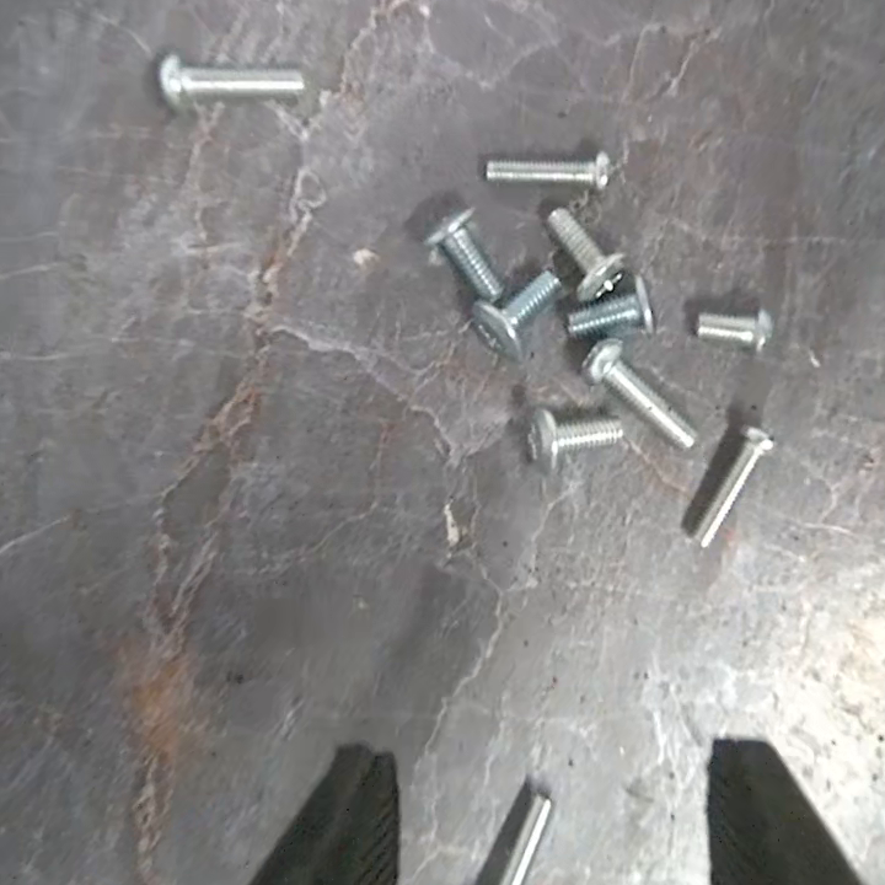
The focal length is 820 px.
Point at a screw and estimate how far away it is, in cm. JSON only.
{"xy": [607, 370], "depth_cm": 14.5}
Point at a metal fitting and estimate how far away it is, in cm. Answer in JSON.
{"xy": [509, 171], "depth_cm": 15.1}
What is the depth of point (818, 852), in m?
0.075
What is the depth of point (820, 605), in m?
0.152
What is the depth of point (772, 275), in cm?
15.7
